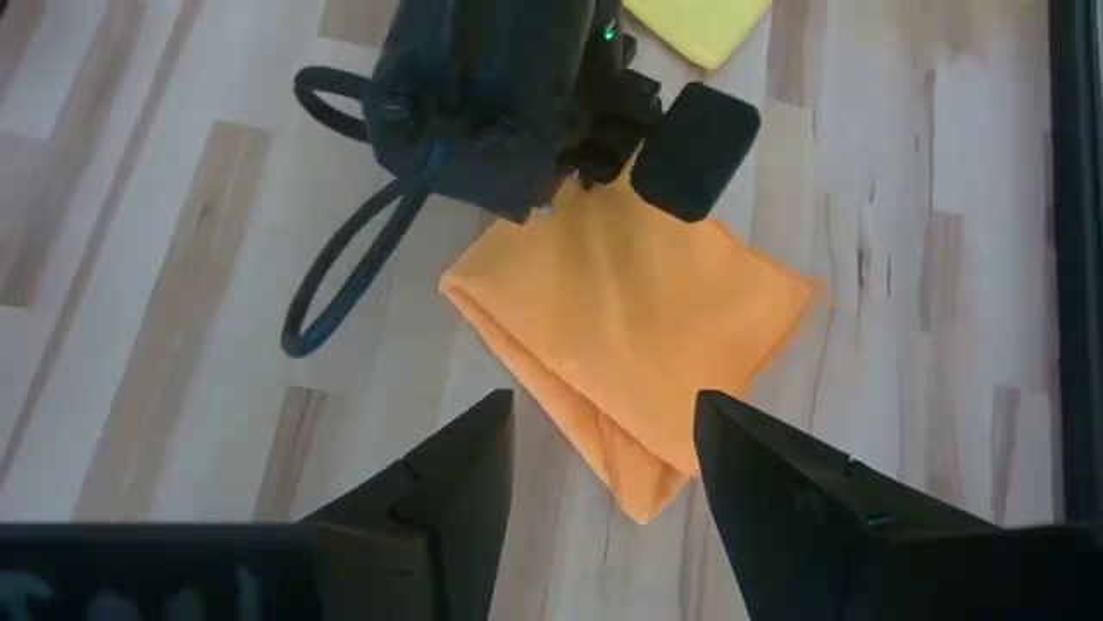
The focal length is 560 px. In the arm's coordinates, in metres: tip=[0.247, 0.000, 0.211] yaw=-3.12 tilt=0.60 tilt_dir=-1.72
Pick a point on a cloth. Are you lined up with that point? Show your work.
Cloth: at (626, 307)
Spot straight below the gripper: (526, 433)
Offset right in the image ≈ 0.061 m
Offset up in the image ≈ 0.077 m
Image right, in the arm's axes = (cos(yaw), sin(yaw)) = (cos(-3.12), sin(-3.12)) = (-1.000, -0.022)
Image up, in the arm's axes = (-sin(yaw), cos(yaw)) = (0.022, -1.000)
Move = offset right × image right + offset up × image up = 0.061 × (-1.000, -0.022) + 0.077 × (0.022, -1.000) = (-0.059, -0.078) m
New position = tip + move = (0.247, 0.000) + (-0.059, -0.078) = (0.188, -0.078) m
Distance to move = √((-0.059)² + (-0.078)²) = 0.098 m
Lined up (within 0.02 m)? 0.098 ≥ 0.02, so no
